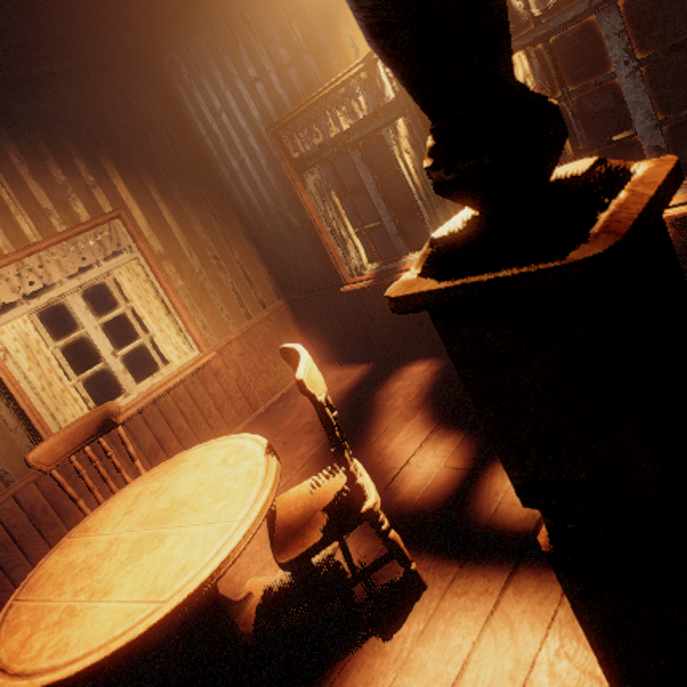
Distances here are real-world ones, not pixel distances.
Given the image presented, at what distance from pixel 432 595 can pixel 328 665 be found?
0.54 m

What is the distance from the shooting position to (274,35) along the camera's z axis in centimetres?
384

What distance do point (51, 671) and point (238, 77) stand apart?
14.0ft

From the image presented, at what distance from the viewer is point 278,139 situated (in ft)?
14.3

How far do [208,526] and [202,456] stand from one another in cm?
76

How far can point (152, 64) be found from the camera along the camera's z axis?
4.90 meters

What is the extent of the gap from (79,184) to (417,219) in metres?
11.0

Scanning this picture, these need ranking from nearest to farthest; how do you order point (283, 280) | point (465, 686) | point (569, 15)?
point (465, 686) → point (569, 15) → point (283, 280)

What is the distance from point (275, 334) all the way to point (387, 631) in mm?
3622

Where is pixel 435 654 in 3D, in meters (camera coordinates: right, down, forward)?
(0.36, 1.22, 2.21)

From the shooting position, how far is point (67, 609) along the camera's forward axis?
2205 mm

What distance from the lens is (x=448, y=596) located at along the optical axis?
2409 mm

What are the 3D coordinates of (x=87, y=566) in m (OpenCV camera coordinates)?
(-1.17, 1.00, 2.46)

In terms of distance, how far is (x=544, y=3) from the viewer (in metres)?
2.54

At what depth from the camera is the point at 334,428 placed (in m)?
2.24

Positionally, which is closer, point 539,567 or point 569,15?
point 539,567

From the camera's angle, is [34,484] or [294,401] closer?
[34,484]

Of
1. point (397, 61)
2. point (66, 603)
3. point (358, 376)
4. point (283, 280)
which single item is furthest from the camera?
point (283, 280)

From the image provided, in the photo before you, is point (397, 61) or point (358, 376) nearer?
point (397, 61)

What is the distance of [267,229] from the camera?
5.30 meters

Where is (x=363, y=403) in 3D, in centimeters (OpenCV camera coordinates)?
(17, 49, 450)

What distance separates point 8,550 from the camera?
13.2 ft

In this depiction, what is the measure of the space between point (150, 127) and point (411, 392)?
3.61 metres
